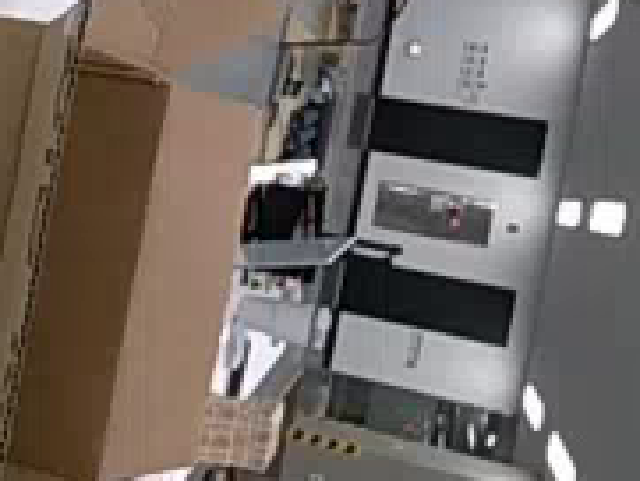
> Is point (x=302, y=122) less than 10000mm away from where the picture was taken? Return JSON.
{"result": true}
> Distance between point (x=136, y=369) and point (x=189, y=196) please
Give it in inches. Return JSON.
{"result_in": 4.0}
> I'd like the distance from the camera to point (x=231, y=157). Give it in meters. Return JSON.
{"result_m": 0.455}
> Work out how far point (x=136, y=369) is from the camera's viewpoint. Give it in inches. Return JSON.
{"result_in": 16.7}
